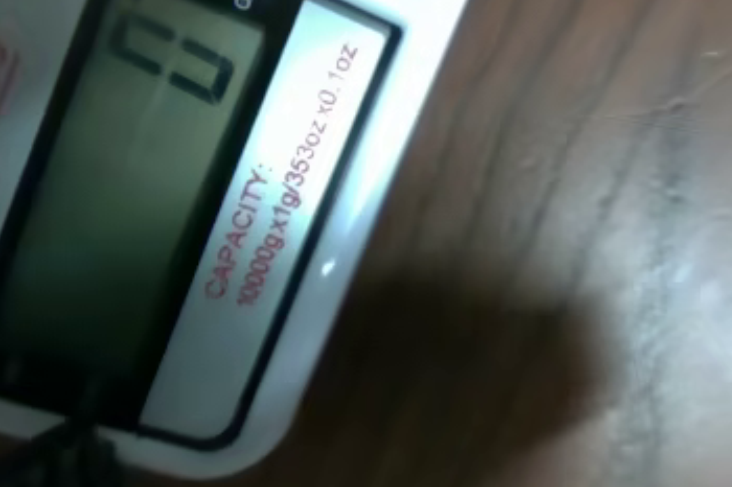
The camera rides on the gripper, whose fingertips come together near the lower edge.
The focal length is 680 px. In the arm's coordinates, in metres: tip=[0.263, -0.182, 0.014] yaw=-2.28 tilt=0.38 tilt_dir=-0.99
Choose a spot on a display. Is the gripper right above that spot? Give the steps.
Display: pixel (90, 289)
Spot straight below the gripper: (416, 403)
Error right in the picture ≈ -0.046 m
Error up in the picture ≈ 0.025 m
Picture right, in the arm's axes = (cos(yaw), sin(yaw)) = (cos(-2.28), sin(-2.28)) = (-0.651, -0.759)
Picture up, in the arm's axes = (-sin(yaw), cos(yaw)) = (0.759, -0.651)
Move = error right · picture right + error up · picture up = -0.046 · (-0.651, -0.759) + 0.025 · (0.759, -0.651) = (0.049, 0.019) m
Goal = tip + move = (0.263, -0.182) + (0.049, 0.019) = (0.312, -0.163) m
Length of the move = √(0.049² + 0.019²) = 0.053 m
Lined up (within 0.02 m)? 0.053 ≥ 0.02, so no
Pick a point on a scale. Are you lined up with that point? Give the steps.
Scale: pixel (109, 38)
Spot straight below the gripper: (416, 403)
Error right in the picture ≈ -0.042 m
Error up in the picture ≈ 0.058 m
Picture right, in the arm's axes = (cos(yaw), sin(yaw)) = (cos(-2.28), sin(-2.28)) = (-0.651, -0.759)
Picture up, in the arm's axes = (-sin(yaw), cos(yaw)) = (0.759, -0.651)
Move = error right · picture right + error up · picture up = -0.042 · (-0.651, -0.759) + 0.058 · (0.759, -0.651) = (0.071, -0.006) m
Goal = tip + move = (0.263, -0.182) + (0.071, -0.006) = (0.334, -0.188) m
Length of the move = √(0.071² + (-0.006)²) = 0.071 m
Lined up (within 0.02 m)? 0.071 ≥ 0.02, so no
